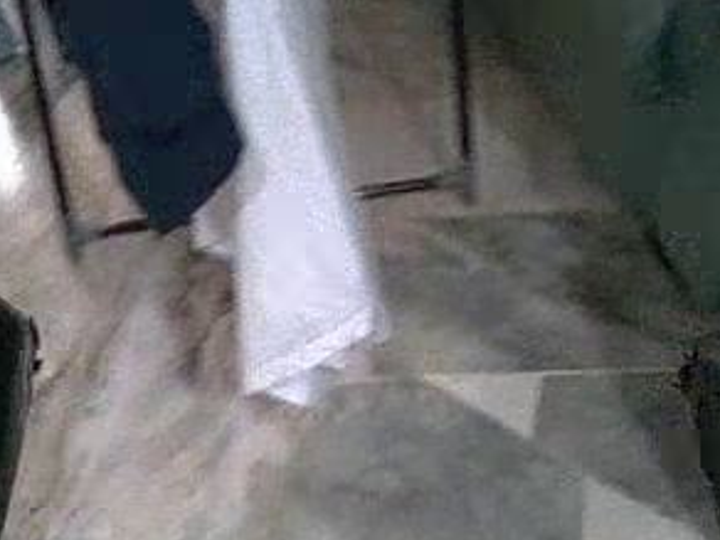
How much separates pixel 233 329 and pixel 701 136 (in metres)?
0.57

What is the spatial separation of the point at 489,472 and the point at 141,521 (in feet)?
1.18

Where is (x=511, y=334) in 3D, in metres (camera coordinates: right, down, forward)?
(0.174, 0.077, 1.190)

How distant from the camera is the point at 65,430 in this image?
3.615 feet

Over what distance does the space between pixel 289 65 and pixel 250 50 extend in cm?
3.5

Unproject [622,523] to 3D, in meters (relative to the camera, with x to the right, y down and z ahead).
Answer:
(0.252, 0.247, 0.990)

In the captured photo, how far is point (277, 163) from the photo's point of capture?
875 millimetres

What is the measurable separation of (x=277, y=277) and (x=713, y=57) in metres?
0.49

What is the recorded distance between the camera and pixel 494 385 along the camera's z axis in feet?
3.71

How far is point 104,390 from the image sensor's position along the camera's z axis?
1.15 m

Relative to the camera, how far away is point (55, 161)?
1.28m

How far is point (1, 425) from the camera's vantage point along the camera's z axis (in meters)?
0.09

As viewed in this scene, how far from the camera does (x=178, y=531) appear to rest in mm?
994

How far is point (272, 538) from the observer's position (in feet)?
3.22

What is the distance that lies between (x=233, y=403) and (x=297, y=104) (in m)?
0.41

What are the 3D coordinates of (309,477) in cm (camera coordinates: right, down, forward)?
(-5.4, 21.7, 104.0)

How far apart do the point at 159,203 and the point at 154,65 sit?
0.12 m

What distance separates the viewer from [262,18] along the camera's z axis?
2.713 ft
